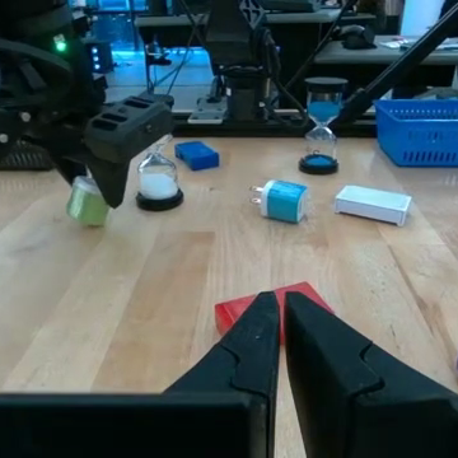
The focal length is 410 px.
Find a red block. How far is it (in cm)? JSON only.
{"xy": [230, 305], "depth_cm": 23.9}
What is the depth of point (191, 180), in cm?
45.6
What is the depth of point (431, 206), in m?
0.39
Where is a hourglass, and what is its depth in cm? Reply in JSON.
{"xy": [318, 163], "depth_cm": 46.4}
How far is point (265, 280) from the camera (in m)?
0.29
